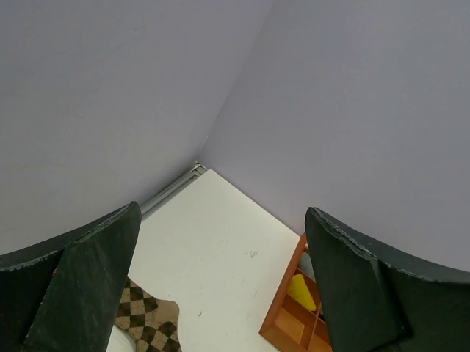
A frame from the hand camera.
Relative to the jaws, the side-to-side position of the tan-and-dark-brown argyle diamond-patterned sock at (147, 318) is 6 inches left.
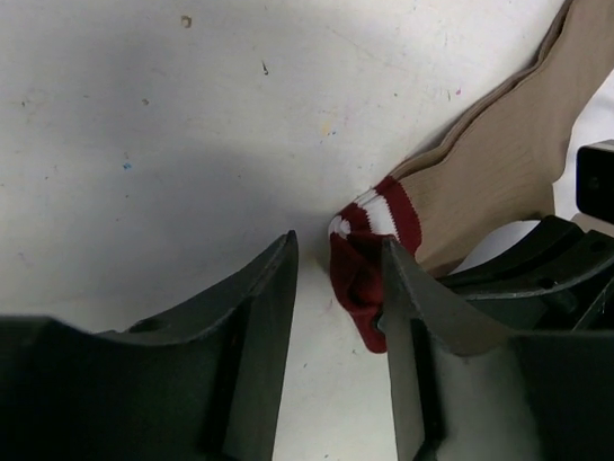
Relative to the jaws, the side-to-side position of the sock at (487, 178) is 3 inches right.
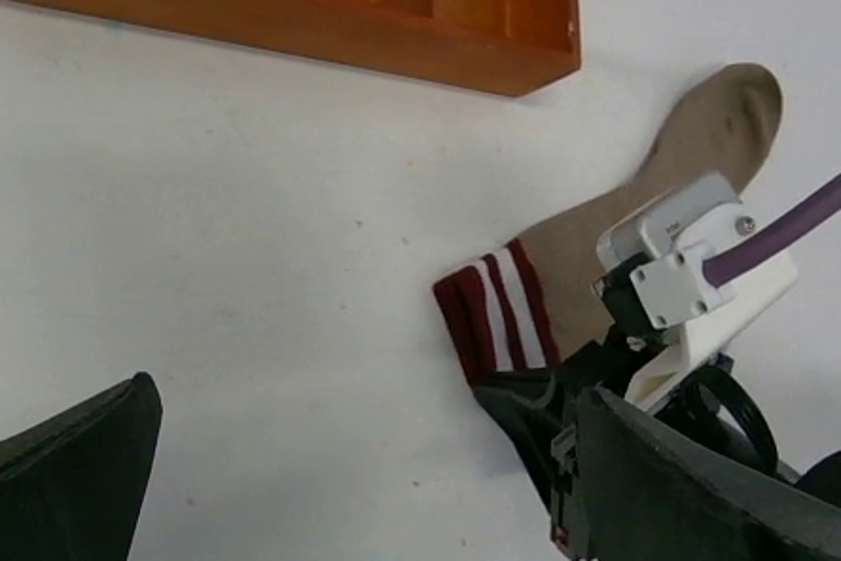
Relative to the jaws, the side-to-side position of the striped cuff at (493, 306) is 2 inches right.
